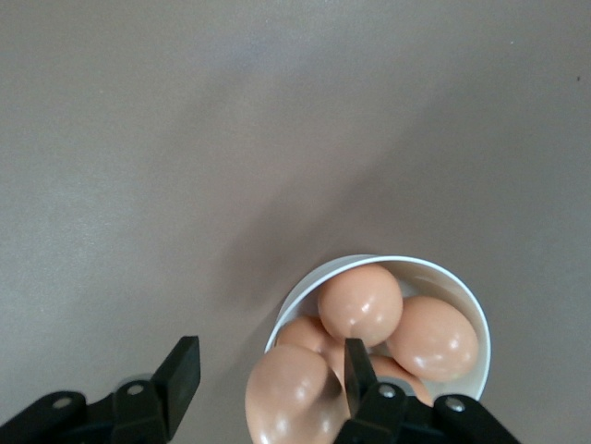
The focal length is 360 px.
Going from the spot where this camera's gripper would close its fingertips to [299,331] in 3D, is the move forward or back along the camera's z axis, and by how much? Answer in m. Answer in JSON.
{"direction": "forward", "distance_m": 0.020}

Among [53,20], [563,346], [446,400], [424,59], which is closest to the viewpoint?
[446,400]

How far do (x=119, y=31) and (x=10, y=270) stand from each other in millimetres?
133

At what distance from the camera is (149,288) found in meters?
0.196

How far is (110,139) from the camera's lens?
18.0cm

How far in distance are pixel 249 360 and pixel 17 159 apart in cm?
16.2

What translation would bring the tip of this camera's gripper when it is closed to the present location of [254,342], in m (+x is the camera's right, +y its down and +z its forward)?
(-0.015, 0.010, 0.047)

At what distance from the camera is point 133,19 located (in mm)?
172

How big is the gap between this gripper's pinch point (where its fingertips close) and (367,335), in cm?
4.4

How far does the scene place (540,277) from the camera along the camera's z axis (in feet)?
0.759

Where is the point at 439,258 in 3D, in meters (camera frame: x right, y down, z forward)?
(0.086, 0.021, 0.218)

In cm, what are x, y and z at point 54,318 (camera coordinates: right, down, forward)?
(-13.2, 5.1, 19.1)

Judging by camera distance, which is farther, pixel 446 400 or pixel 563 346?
pixel 563 346

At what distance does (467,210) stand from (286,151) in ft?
0.378

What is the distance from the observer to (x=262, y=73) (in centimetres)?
18.5

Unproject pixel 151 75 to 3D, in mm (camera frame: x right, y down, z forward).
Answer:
(-73, -74, 177)

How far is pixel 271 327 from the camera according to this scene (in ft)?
0.689

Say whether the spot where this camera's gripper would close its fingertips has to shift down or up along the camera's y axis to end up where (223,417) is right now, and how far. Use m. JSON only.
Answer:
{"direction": "down", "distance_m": 0.058}

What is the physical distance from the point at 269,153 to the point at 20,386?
18.7cm

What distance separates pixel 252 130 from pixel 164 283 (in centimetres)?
9.6

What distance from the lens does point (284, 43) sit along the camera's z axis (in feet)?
0.603

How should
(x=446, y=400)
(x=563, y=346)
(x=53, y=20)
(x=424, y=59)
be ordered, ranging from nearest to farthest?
(x=446, y=400)
(x=53, y=20)
(x=424, y=59)
(x=563, y=346)

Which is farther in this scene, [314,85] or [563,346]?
[563,346]

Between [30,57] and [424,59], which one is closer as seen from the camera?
[30,57]

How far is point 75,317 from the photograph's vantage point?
0.193m

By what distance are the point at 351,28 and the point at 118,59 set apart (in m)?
0.119

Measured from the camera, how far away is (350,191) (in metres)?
0.203
